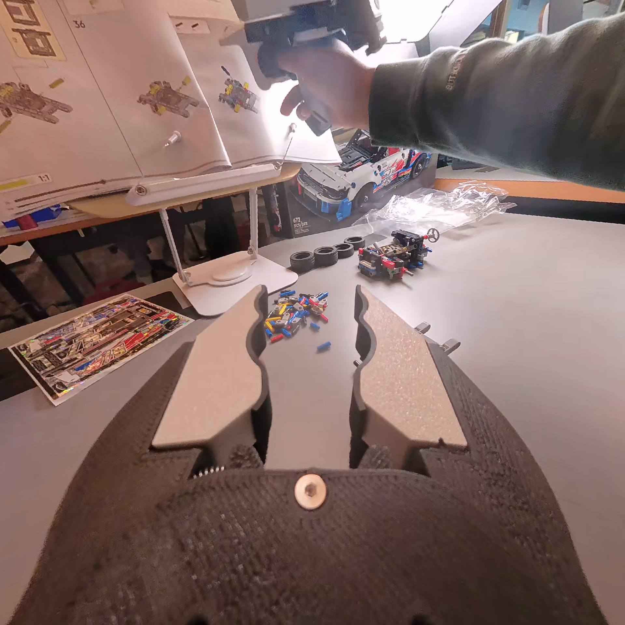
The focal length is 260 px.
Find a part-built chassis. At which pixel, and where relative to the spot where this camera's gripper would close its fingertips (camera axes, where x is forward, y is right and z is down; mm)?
[392,254], offset (247, 122, -74)

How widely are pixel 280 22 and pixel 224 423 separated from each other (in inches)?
14.62

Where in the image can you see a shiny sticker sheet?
[95,341]

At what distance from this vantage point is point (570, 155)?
209 millimetres

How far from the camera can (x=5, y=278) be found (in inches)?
53.15

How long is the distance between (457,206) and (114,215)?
0.592 meters

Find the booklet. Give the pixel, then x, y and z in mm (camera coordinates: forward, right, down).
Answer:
(135, 101), at (304, -205, -245)

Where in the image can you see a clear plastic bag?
(433, 206)

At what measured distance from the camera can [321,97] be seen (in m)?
0.303

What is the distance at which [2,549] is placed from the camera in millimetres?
164

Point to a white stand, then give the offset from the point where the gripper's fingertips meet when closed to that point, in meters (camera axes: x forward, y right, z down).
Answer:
[230, 277], offset (0.293, -0.139, -0.044)

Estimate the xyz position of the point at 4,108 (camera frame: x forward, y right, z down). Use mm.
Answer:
(253, -297, -197)

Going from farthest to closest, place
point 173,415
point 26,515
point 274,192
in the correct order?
point 274,192 → point 26,515 → point 173,415

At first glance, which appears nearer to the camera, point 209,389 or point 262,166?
point 209,389

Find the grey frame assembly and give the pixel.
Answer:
[451,345]

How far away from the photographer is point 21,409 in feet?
0.858

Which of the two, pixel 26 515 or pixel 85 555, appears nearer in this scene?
pixel 85 555

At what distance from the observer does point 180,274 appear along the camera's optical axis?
438 mm

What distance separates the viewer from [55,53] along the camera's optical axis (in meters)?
0.270

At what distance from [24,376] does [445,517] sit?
0.443 m

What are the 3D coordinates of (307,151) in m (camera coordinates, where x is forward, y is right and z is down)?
(0.445, -0.009, -0.274)

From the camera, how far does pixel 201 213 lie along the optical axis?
5.389ft

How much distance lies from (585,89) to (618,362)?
8.58 inches
